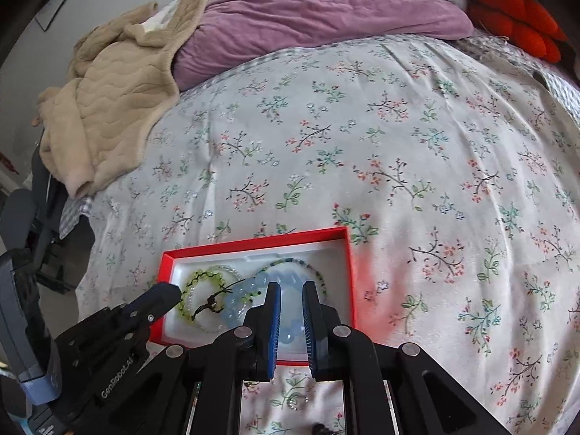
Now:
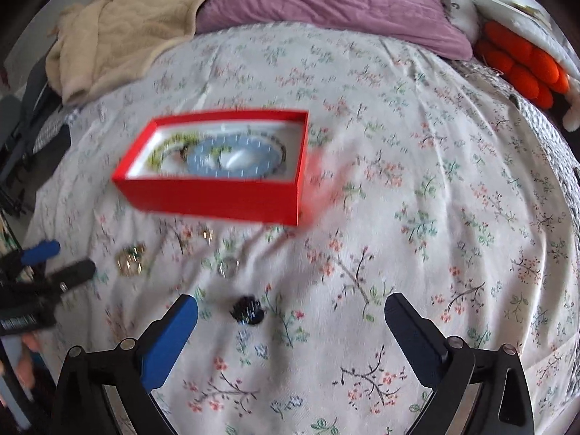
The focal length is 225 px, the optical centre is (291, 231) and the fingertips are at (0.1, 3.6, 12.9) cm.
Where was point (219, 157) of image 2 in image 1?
[252, 304]
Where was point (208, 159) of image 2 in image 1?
[242, 311]
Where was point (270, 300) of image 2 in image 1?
[343, 426]
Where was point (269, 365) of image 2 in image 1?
out of view
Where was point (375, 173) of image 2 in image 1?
[434, 267]
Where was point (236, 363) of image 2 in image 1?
out of view
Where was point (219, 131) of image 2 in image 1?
[243, 262]
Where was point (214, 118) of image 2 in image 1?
[235, 248]
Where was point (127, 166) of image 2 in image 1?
[161, 322]
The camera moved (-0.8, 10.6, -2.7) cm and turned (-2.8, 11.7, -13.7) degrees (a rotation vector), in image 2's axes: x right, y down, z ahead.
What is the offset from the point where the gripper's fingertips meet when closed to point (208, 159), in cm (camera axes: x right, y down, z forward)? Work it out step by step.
Same point in image 1: (242, 311)
Lens distortion: too large to triangulate
Depth ≈ 18.8 cm
Right of the camera ≈ -7.6 cm
Down from the camera ≈ -6.6 cm
From the fingertips = (right, down, depth) - fingertips = (-7.6, -6.6, 18.8) - (0.1, 3.6, 12.9) = (-7.7, -10.2, 5.9) cm
Between the fingers? no
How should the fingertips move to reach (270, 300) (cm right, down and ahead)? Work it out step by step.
Same point in image 1: (343, 426)
Lens distortion: too large to triangulate
Depth ≈ 16.8 cm
Right of the camera ≈ -1.6 cm
Down from the camera ≈ 5.4 cm
From the fingertips = (right, down, depth) - fingertips = (-1.6, 5.4, 16.8) - (0.1, 3.6, 12.9) = (-1.7, 1.8, 3.9) cm
Between the fingers? no
